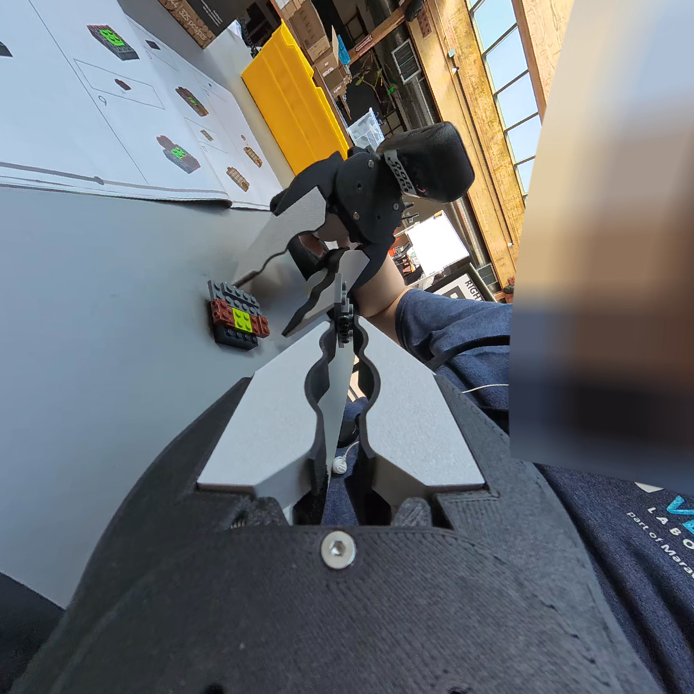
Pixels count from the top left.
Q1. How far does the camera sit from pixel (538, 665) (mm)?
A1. Pixel (538, 665) sits about 39 millimetres away.

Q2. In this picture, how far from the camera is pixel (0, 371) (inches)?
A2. I'd estimate 4.0 inches.

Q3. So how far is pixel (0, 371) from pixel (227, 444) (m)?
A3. Estimated: 0.095 metres.

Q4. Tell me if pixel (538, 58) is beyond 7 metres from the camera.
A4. nope

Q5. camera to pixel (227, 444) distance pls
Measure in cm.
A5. It's roughly 7.3 centimetres from the lens.

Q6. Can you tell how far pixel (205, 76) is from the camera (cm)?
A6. About 36.1 centimetres.

